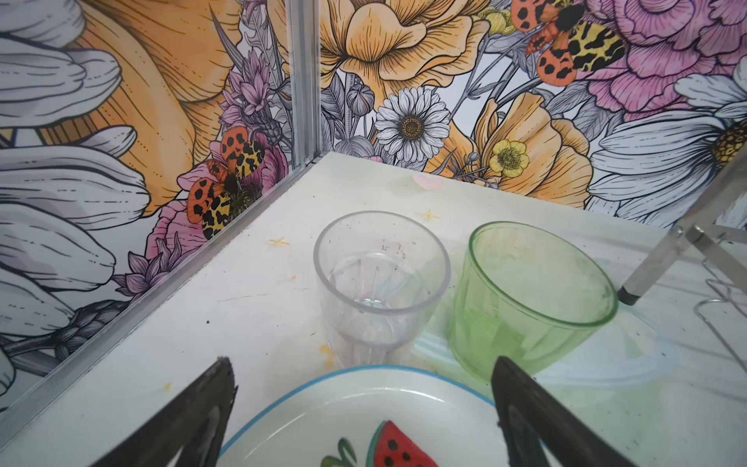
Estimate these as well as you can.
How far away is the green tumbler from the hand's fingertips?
97 millimetres
